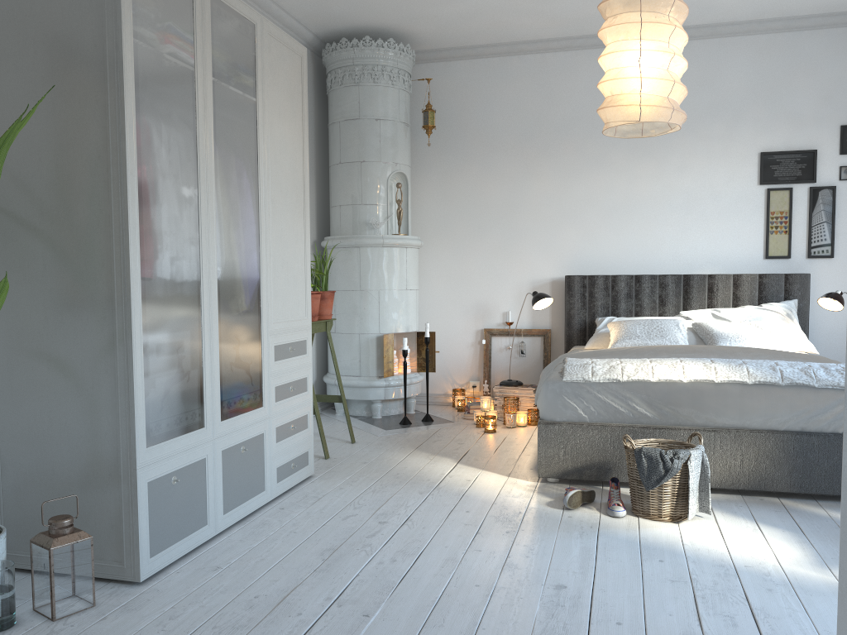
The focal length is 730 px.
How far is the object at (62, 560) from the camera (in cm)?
226.9
